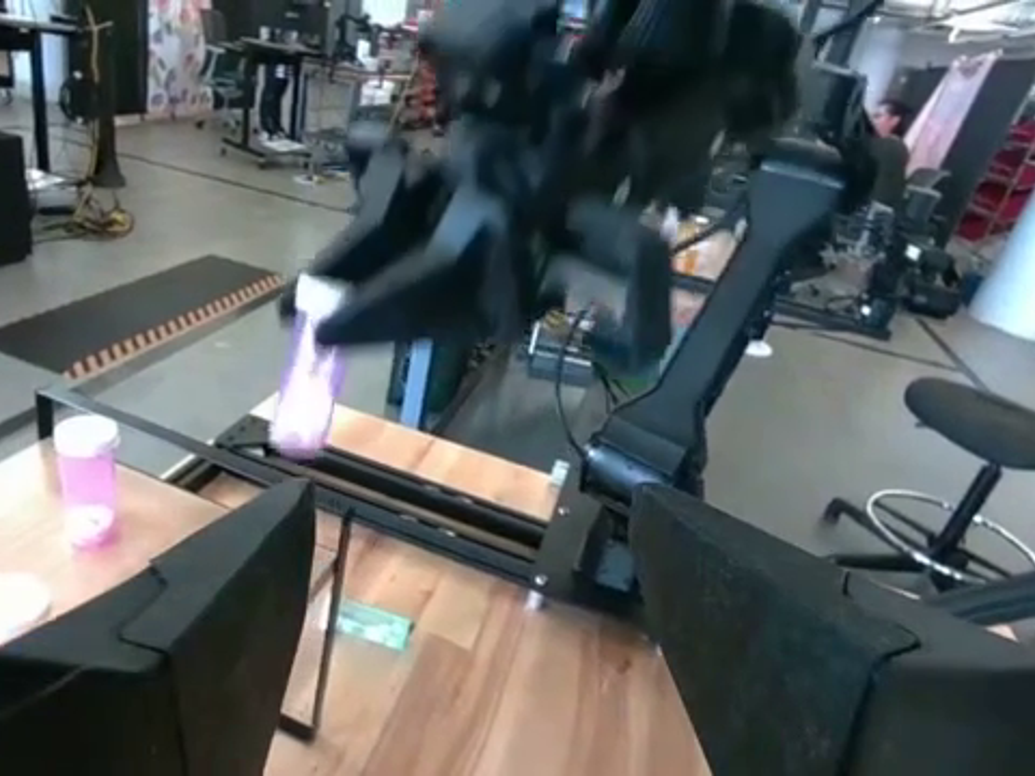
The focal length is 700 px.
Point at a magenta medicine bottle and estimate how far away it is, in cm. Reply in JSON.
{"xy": [311, 386], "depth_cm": 25.3}
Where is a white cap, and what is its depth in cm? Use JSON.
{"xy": [85, 432], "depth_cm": 32.8}
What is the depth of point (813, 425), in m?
2.884
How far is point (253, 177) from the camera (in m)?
5.221
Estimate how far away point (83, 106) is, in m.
4.088
